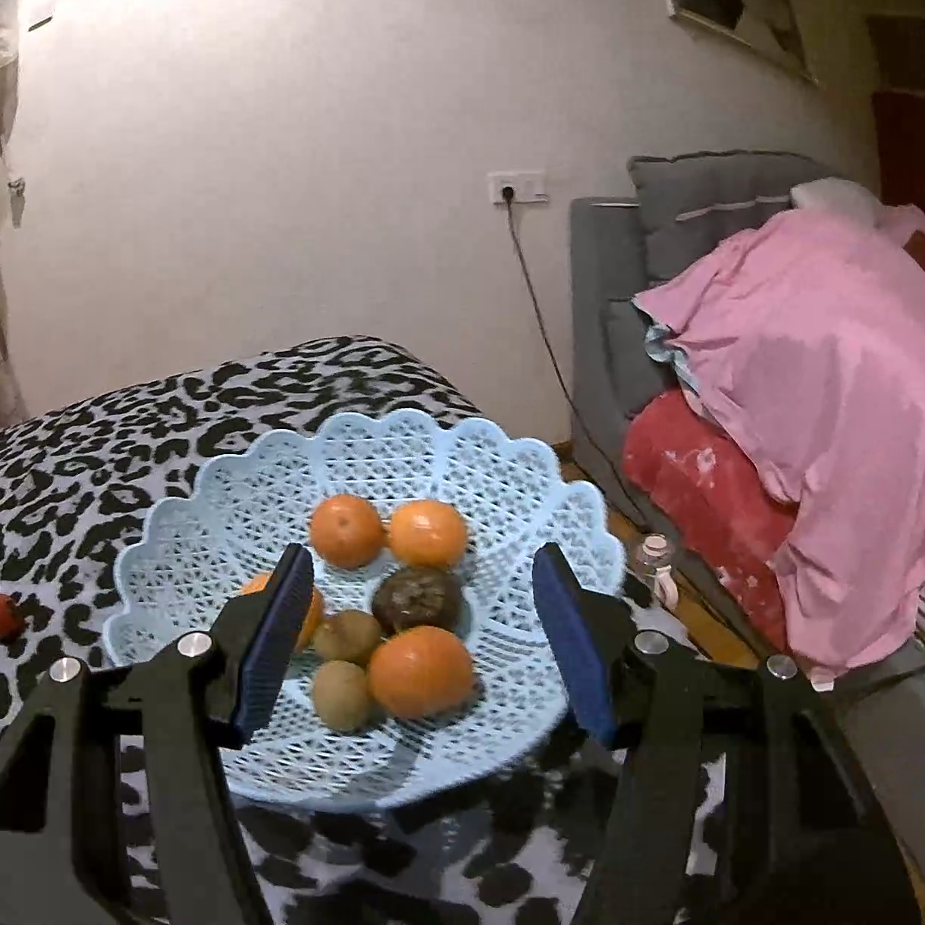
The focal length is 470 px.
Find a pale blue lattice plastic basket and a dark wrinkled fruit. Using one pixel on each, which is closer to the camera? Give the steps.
Pale blue lattice plastic basket: at (202, 547), depth: about 21.9 cm
Dark wrinkled fruit: at (417, 594), depth: about 19.0 cm
Compare the depths: 19.0 < 21.9
Closer to the camera: dark wrinkled fruit
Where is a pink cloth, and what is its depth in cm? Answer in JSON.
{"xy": [809, 379], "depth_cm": 62.2}
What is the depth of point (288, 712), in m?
0.163
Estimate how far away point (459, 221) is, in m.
1.153
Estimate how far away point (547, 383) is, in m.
1.422
